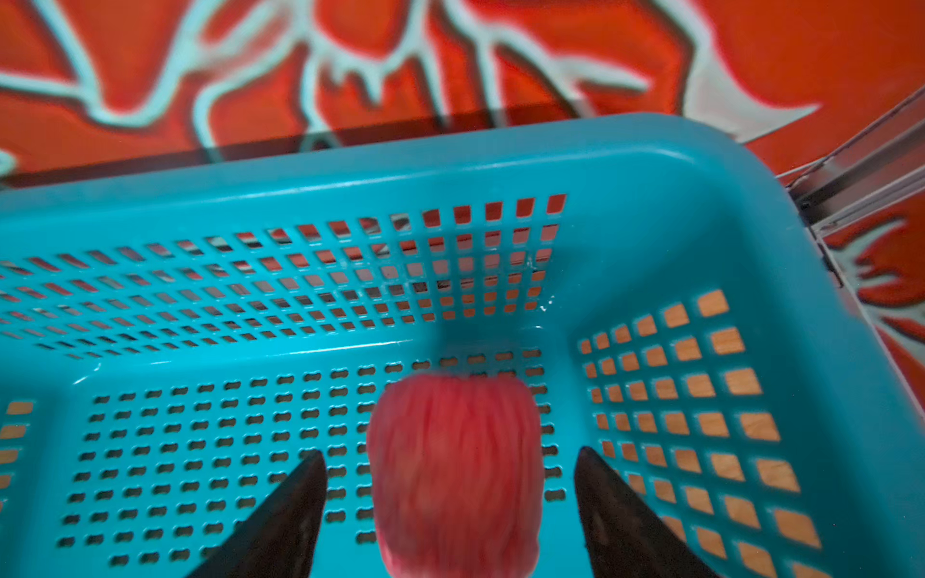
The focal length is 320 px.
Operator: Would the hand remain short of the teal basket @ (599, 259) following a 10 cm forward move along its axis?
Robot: no
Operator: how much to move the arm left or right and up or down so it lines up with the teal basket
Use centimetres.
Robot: About 6 cm to the right and 4 cm up.
